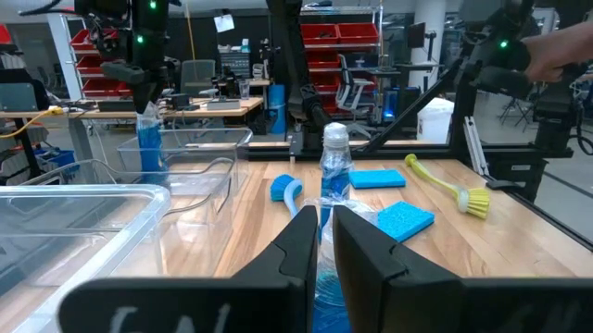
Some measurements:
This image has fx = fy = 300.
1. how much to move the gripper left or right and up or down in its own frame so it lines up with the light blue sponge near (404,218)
14.9 cm to the right, 17.1 cm down.
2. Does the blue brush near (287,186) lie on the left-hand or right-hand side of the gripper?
Left.
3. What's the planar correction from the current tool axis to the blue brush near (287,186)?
3.3 cm to the left, 16.2 cm down.
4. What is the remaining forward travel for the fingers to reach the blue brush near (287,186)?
Approx. 41.1 cm.
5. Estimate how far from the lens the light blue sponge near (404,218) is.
Approx. 45.6 cm.
